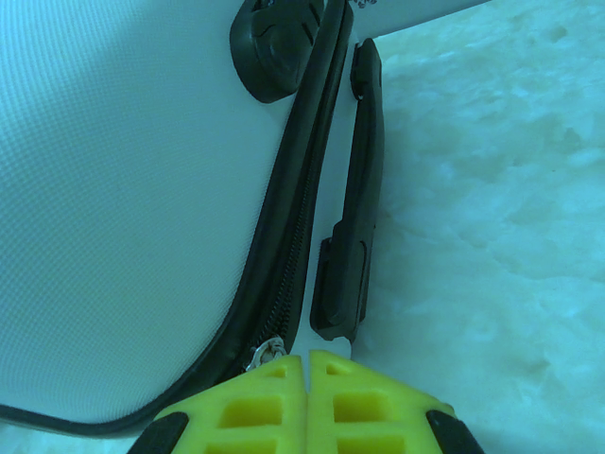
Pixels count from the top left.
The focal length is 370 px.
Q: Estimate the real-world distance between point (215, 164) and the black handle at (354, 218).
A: 67 mm.
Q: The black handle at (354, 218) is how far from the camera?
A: 156 mm.
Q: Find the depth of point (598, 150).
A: 215 mm.
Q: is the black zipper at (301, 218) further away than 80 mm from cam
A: Yes.
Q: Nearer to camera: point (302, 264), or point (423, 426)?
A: Point (423, 426).
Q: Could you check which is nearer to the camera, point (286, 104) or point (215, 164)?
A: Point (215, 164).
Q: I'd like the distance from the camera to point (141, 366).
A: 97 mm.
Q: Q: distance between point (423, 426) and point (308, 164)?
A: 103 mm.
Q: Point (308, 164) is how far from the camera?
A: 143 mm.
